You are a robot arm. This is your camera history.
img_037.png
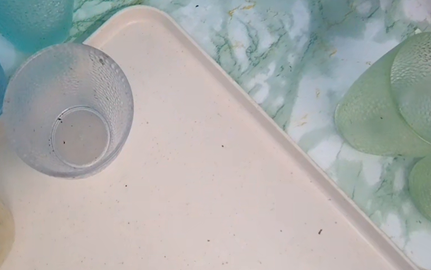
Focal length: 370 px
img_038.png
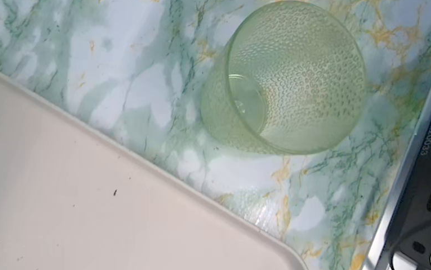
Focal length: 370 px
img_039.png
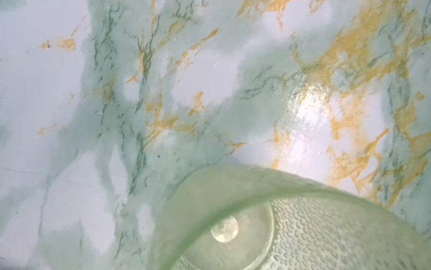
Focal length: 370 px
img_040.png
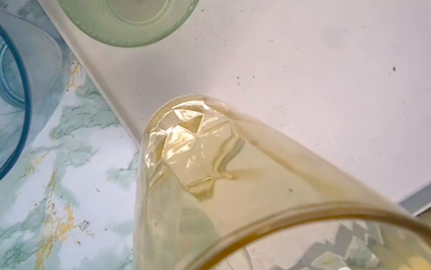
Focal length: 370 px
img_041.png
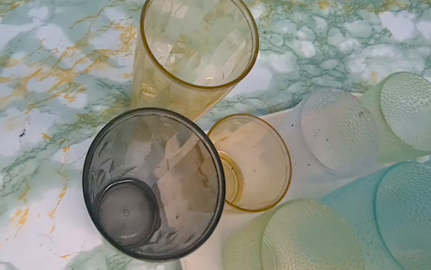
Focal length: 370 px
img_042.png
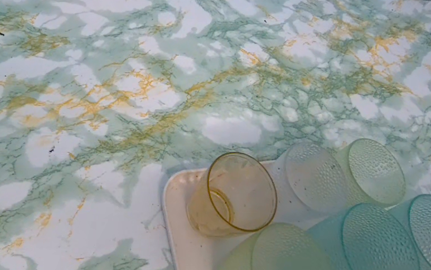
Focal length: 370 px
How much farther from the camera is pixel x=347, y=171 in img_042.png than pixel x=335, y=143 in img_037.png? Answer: 112 mm.
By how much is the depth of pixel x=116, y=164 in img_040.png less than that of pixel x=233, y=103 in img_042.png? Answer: 231 mm.
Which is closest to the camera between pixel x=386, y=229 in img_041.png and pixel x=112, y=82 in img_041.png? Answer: Pixel x=386, y=229 in img_041.png.
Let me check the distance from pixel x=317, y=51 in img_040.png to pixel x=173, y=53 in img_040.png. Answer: 104 mm.
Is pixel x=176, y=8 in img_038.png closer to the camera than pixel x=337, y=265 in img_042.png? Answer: Yes.
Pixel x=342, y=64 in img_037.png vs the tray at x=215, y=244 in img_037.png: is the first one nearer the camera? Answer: No.
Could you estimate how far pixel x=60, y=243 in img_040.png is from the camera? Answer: 297 mm.
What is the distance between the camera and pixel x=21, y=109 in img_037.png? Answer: 192 mm.
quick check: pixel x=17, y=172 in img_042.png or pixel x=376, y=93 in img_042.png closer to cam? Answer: Pixel x=17, y=172 in img_042.png.
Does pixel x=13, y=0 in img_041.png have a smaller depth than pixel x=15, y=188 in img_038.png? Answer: No.
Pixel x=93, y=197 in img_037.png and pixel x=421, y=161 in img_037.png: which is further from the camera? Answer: Pixel x=421, y=161 in img_037.png.
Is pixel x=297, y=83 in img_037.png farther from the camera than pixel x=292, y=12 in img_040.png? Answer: Yes.
